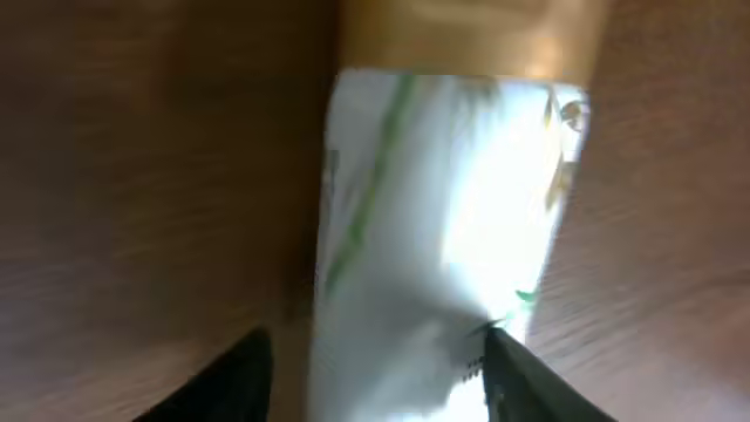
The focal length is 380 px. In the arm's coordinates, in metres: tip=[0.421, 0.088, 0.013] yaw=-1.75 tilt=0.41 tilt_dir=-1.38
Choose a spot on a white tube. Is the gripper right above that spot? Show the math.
White tube: pixel (444, 236)
Going straight down, the gripper lands at: (370, 349)
Gap right in the image: about 0.012 m
Gap up in the image: about 0.033 m
Image right, in the arm's axes = (cos(yaw), sin(yaw)) = (cos(-1.75), sin(-1.75)) = (-0.178, -0.984)
Image up, in the arm's axes = (-sin(yaw), cos(yaw)) = (0.984, -0.178)
Move = gap right * image right + gap up * image up = 0.012 * (-0.178, -0.984) + 0.033 * (0.984, -0.178) = (0.030, -0.018) m
Goal = tip + move = (0.421, 0.088) + (0.030, -0.018) = (0.451, 0.070) m
Length of the move = sqrt(0.030^2 + (-0.018)^2) = 0.035 m
Lined up (within 0.02 m)? 0.035 >= 0.02, so no
